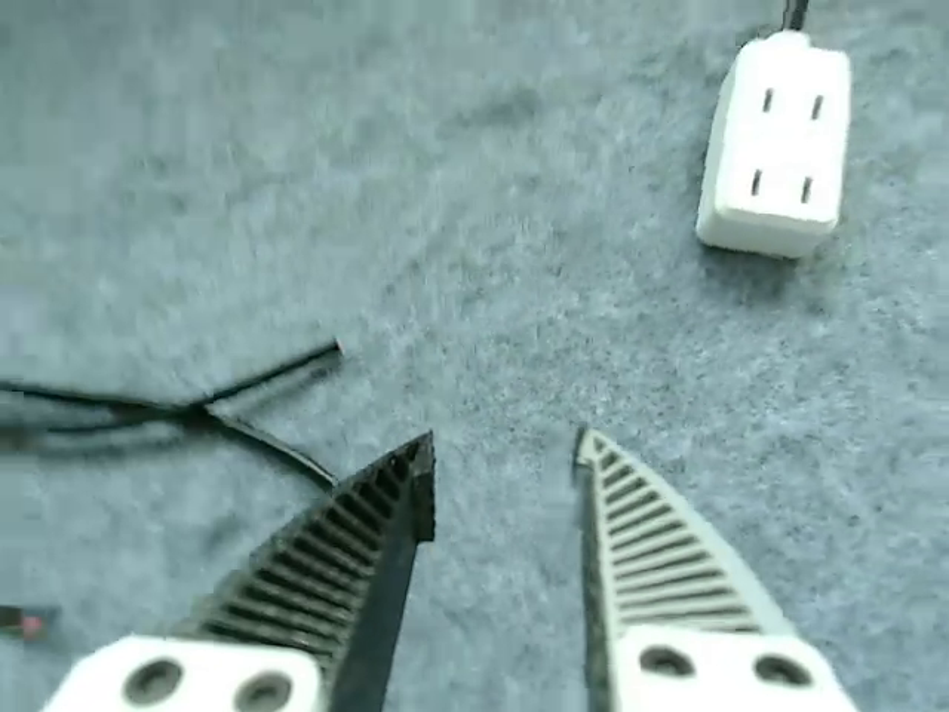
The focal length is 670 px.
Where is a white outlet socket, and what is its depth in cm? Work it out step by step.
Pixel: (774, 144)
Edges: (762, 253), (796, 33)
Apparent size = √((796 − 762)² + (253 − 33)²) = 223 px
Physical size ≈ 5.9 cm
Distance = focal length × physical size ÷ apparent size = 670 × 5.9 ÷ 223 = 17.7 cm
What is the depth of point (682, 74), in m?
0.192
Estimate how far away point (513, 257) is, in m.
0.186
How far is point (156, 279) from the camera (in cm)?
19.8
